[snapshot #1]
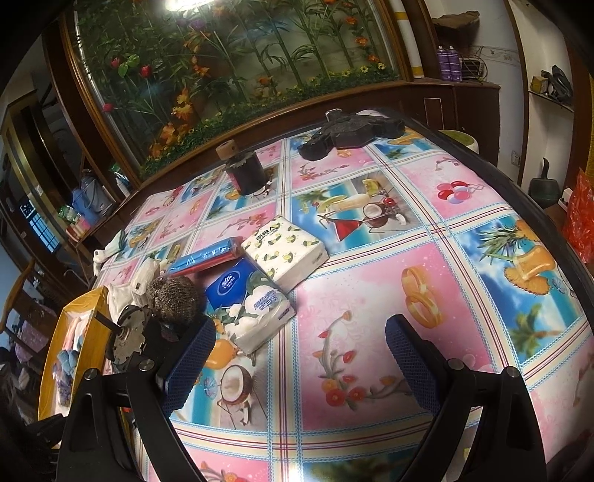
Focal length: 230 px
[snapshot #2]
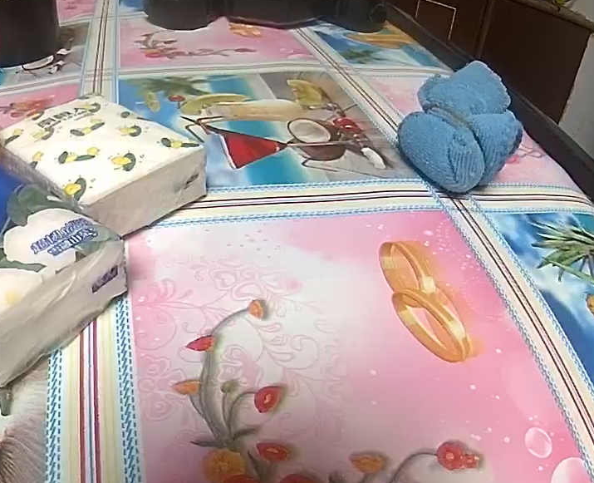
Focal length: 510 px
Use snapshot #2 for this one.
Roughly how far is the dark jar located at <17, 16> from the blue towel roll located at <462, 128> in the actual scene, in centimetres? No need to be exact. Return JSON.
{"answer_cm": 27}
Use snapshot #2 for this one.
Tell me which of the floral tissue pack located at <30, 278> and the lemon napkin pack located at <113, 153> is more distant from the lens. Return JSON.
{"answer": "lemon napkin pack"}
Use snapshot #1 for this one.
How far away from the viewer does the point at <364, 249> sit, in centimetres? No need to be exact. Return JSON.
{"answer_cm": 19}
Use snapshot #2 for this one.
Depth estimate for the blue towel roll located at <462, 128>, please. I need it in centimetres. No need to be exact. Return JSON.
{"answer_cm": 20}
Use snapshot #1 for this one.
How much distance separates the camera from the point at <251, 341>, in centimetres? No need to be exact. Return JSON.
{"answer_cm": 15}
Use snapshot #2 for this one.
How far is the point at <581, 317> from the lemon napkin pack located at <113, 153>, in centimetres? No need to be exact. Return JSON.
{"answer_cm": 18}
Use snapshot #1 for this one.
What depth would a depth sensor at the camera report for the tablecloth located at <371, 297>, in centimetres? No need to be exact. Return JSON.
{"answer_cm": 16}
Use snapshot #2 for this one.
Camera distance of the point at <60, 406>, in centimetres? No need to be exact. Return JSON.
{"answer_cm": 11}
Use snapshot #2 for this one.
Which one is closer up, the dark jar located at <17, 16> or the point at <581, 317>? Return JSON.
{"answer": "point at <581, 317>"}
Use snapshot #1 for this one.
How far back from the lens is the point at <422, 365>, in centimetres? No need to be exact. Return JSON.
{"answer_cm": 7}
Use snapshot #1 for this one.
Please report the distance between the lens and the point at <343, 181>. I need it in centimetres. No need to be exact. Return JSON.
{"answer_cm": 28}
